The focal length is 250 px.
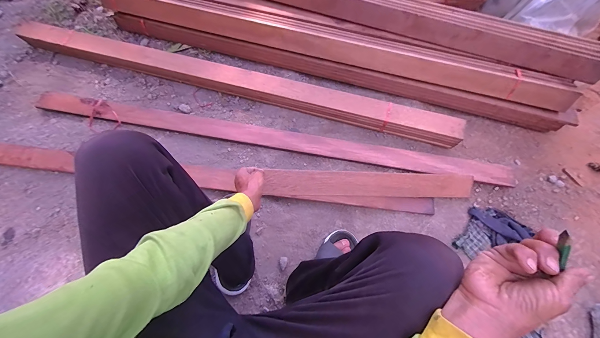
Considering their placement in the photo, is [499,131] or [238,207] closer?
[238,207]

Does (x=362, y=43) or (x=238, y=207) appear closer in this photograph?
(x=238, y=207)

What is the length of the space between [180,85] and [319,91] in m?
0.480

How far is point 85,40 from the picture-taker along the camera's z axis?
0.869 metres

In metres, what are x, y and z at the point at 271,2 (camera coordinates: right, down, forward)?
(-0.093, -0.545, 0.833)

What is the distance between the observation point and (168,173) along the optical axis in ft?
1.266

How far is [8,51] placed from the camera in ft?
3.009

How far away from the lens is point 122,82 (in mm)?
870

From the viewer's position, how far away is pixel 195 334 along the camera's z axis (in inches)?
13.42

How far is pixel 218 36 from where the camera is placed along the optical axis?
840 mm

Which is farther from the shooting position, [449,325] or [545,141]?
[545,141]

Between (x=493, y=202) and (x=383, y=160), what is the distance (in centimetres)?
33.6

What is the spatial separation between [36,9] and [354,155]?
1.336 m

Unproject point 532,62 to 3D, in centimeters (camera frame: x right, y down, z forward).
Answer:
(67.5, -31.0, 73.9)

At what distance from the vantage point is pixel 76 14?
0.973 m

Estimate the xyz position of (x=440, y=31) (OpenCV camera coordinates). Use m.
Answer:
(0.417, -0.407, 0.755)

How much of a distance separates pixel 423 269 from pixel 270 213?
1.633ft

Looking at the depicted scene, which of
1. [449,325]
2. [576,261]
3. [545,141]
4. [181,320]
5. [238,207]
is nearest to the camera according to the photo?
[449,325]

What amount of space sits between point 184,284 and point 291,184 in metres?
0.347

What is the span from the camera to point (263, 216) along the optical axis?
72.8 cm

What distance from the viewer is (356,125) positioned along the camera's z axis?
80.4cm

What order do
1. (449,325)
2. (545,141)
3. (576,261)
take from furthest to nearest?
(545,141), (576,261), (449,325)

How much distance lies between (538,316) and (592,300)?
0.683m
